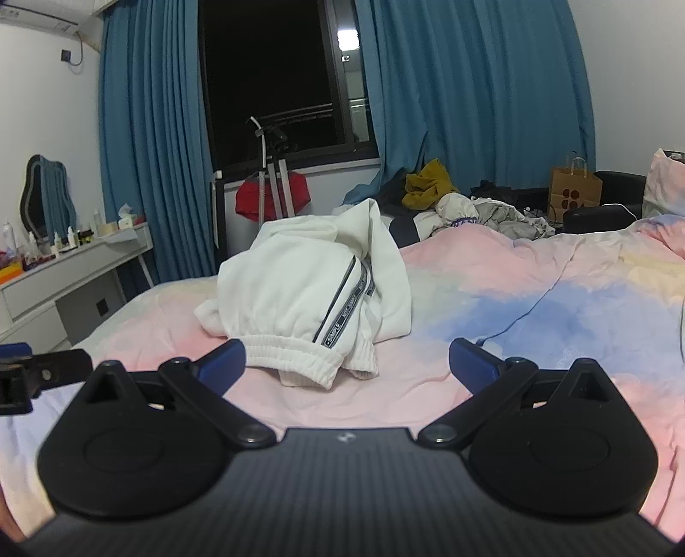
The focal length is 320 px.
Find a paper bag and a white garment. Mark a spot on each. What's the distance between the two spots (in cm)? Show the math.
Paper bag: pixel (574, 188), depth ≈ 136.6 cm
White garment: pixel (308, 304), depth ≈ 41.6 cm
Difference in the image plane ≈ 134.1 cm
Depth difference = 136.6 - 41.6 = 95.0 cm
Straight-line distance = √(difference in the image plane² + depth difference²) = √(134.1² + 95.0²) = 164.3 cm
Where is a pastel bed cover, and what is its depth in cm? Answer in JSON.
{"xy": [605, 296], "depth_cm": 42.2}
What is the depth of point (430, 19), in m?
1.376
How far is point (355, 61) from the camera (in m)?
1.693
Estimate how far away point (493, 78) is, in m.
1.458
